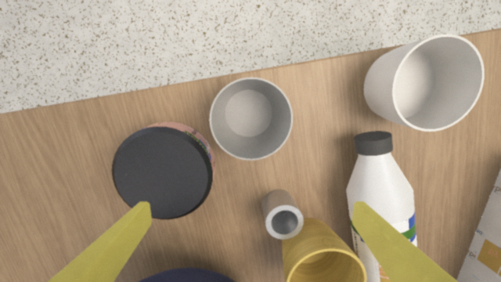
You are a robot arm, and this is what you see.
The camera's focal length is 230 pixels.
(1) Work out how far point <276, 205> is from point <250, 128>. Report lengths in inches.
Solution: 3.0
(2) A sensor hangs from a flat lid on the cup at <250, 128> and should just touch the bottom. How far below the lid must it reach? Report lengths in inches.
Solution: 1.7
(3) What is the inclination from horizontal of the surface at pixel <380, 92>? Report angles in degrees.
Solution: 87
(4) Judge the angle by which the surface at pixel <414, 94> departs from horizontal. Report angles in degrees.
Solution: 0
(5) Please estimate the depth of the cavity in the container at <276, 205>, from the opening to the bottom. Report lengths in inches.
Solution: 1.3
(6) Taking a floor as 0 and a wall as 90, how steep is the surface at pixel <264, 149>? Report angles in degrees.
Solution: 85
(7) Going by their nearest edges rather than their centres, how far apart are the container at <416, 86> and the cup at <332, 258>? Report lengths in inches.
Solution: 4.5
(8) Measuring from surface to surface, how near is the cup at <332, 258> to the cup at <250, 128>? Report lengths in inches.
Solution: 3.5
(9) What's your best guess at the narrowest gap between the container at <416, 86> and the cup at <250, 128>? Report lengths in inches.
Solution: 3.1
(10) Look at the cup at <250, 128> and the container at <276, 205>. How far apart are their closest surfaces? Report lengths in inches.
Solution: 2.1
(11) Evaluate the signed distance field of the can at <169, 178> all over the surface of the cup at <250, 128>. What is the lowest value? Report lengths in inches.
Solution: 0.6
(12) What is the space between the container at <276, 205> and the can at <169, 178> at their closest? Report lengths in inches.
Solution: 2.2
